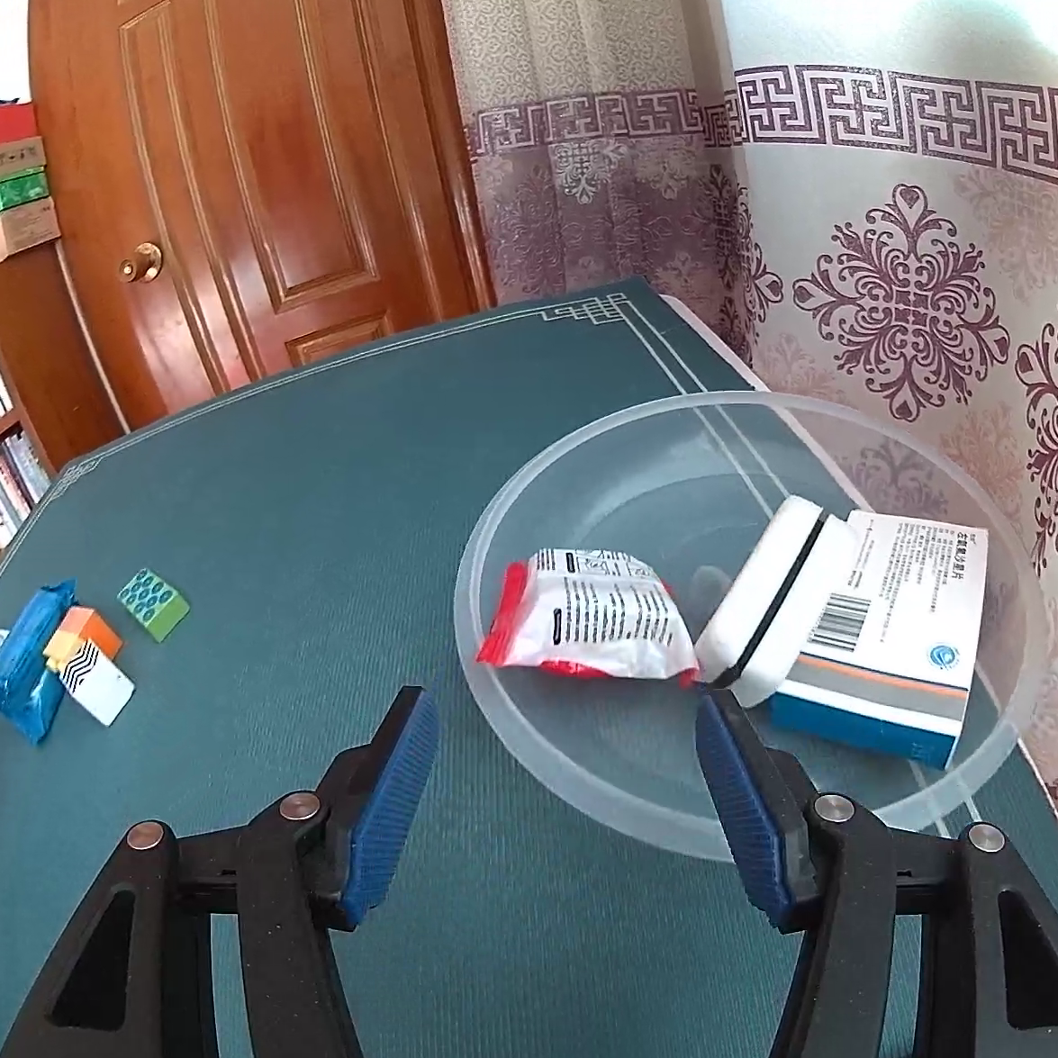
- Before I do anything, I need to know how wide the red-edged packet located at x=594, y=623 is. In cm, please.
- 6.0 centimetres
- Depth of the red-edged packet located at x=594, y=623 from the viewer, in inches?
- 6.7 inches
